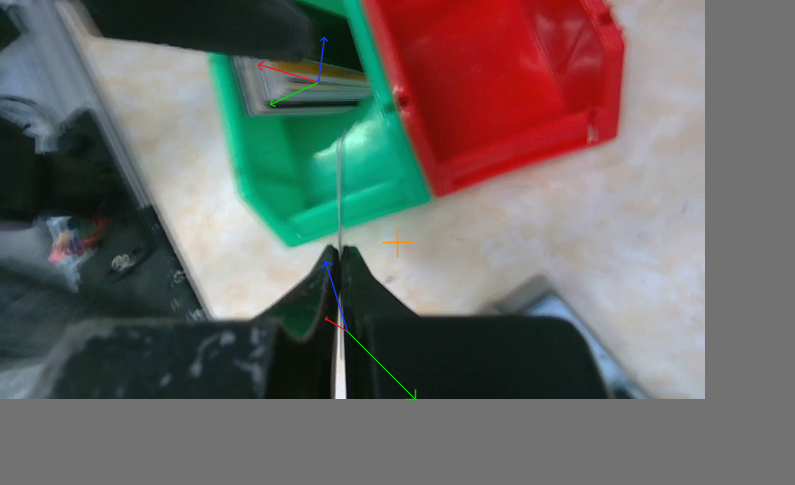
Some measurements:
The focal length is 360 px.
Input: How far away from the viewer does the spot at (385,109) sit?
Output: Approx. 8.6 inches.
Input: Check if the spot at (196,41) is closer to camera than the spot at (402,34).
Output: Yes.
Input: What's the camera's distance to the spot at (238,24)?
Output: Approx. 4.1 inches.
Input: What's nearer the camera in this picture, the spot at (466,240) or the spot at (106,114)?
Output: The spot at (466,240).
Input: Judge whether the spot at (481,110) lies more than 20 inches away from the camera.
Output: No.
